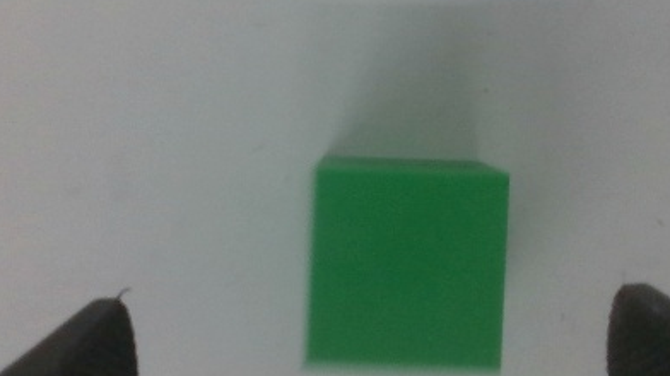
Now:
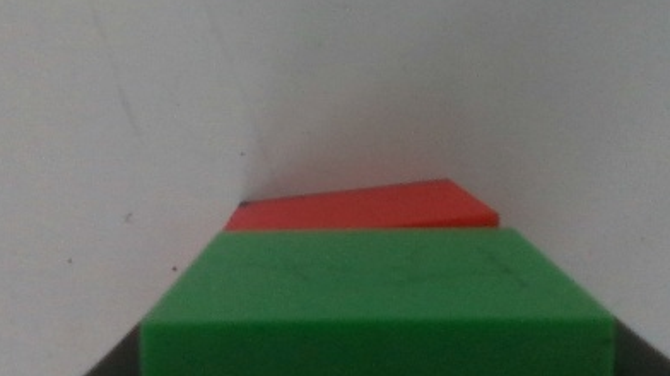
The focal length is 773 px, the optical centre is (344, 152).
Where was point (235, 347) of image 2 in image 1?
moved
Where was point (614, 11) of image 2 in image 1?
out of view
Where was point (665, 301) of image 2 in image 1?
out of view
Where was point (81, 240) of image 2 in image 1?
out of view
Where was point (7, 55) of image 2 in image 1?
[667, 250]
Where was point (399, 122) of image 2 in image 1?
out of view
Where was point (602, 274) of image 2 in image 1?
out of view
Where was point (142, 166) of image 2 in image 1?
out of view
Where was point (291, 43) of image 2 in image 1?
out of view
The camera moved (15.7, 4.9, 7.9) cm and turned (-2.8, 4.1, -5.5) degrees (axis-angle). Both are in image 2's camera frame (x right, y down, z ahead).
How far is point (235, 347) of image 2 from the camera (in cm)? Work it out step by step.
Same point in image 1: it moved, so can't triangulate
Estimated depth ≈ 9.9 cm
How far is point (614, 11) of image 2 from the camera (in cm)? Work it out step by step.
Same point in image 1: out of view, so can't triangulate
Estimated depth ≈ 18.6 cm
